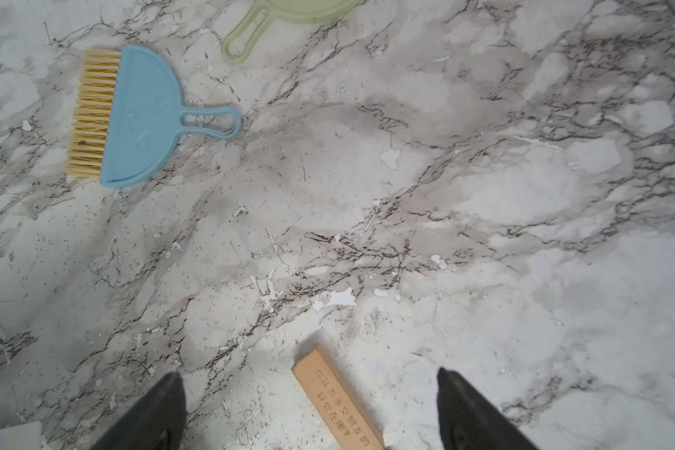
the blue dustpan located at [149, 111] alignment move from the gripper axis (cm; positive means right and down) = -13.7, -4.5
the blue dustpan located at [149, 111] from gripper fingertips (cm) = 26.0
